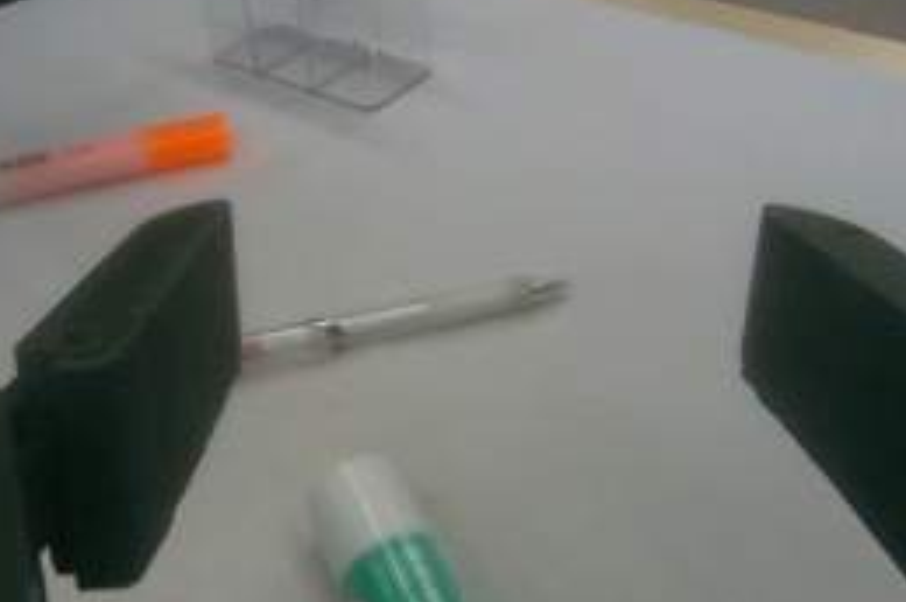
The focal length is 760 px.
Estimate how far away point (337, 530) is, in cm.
18.6
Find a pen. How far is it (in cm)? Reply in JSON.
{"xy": [400, 313], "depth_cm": 27.1}
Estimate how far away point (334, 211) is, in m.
0.33
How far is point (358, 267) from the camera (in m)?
0.30
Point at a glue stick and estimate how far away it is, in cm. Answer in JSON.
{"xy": [390, 554], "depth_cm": 17.6}
